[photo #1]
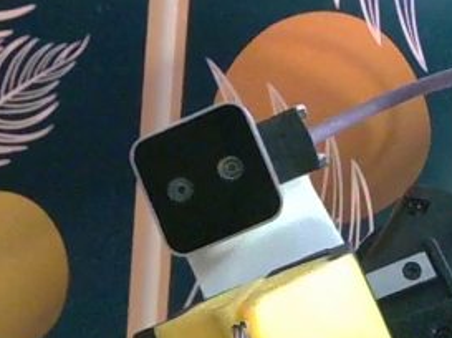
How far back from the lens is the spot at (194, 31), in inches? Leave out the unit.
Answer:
27.4
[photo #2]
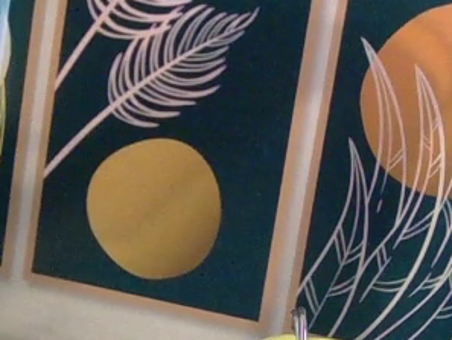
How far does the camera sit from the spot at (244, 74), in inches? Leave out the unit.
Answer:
28.9
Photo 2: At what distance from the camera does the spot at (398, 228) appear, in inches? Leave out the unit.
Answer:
27.8
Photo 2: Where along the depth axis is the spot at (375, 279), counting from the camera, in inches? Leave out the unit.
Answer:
28.3
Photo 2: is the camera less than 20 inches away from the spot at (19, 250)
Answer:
no
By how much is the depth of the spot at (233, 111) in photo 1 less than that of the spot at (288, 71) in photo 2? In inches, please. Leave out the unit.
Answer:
19.9
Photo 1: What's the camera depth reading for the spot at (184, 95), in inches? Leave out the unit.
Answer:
27.7
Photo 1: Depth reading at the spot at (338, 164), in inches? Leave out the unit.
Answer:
27.7
